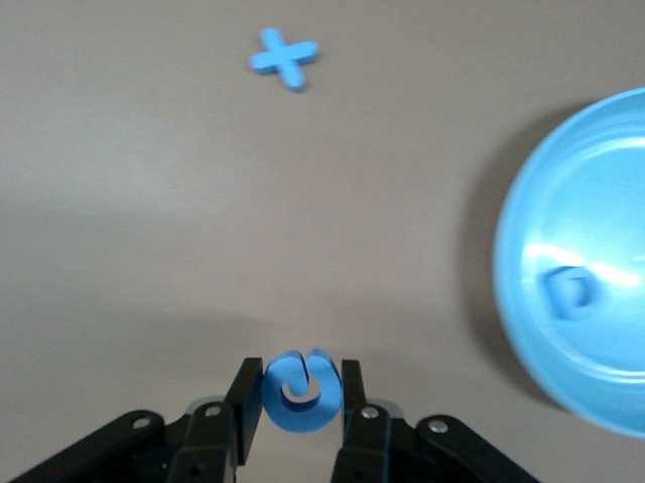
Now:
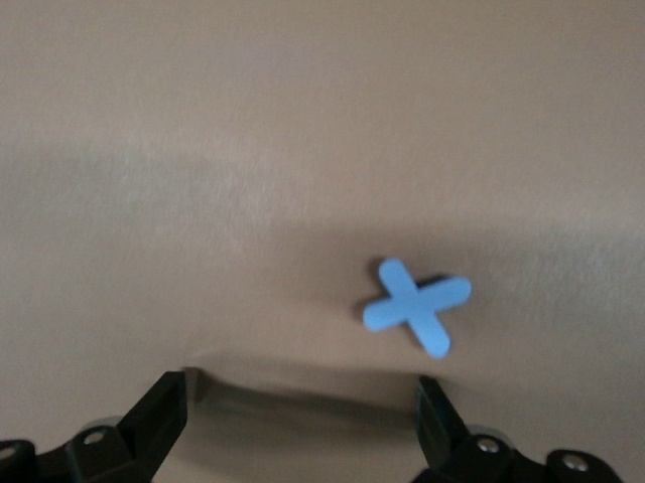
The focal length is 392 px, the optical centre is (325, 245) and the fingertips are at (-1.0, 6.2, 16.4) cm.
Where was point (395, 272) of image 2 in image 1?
[272, 34]
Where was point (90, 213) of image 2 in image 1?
out of view
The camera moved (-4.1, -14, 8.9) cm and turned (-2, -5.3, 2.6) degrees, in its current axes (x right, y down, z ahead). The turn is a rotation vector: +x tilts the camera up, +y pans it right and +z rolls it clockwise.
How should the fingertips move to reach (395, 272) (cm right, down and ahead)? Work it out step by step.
In image 1: (272, 34)
Lens distortion: small
With the camera's turn undone = (272, 34) rotated by (2, 5.3, -2.6) degrees = (298, 20)
Disparity in y = 20 - 272 = -252 px
Pixels from centre = 20 - 245 = -225 px
Depth = (focal length * move down - pixels from centre * move ahead) / disparity = (392 * (-14) - (-225) * 8.9) / (-252) = (-5488 - (-2002.5)) / (-252) = -3485.5 / (-252) = 13.8 cm
Right of the camera = (x - centre x) * depth / focal length = (395 - 325) * 13.8 / 392 = 2.5 cm
Down from the camera = (y - centre y) * depth / focal length = (272 - 245) * 13.8 / 392 = 1.0 cm
Offset = (right, down, depth) - fingertips = (2.5, 1.0, 13.8) - (-1.0, 6.2, 16.4) = (3.5, -5.2, -2.6) cm
Would the fingertips close on that exact spot? no
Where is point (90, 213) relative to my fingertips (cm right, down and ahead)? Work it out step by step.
In image 1: out of view, so can't triangulate
Depth by eye ≈ 14.9 cm
Right of the camera = (x - centre x) * depth / focal length = (90 - 325) * 14.9 / 392 = -8.9 cm
Down from the camera = (y - centre y) * depth / focal length = (213 - 245) * 14.9 / 392 = -1.2 cm
Offset = (right, down, depth) - fingertips = (-8.9, -1.2, 14.9) - (-1.0, 6.2, 16.4) = (-7.9, -7.4, -1.5) cm
Would the fingertips close on that exact spot? no
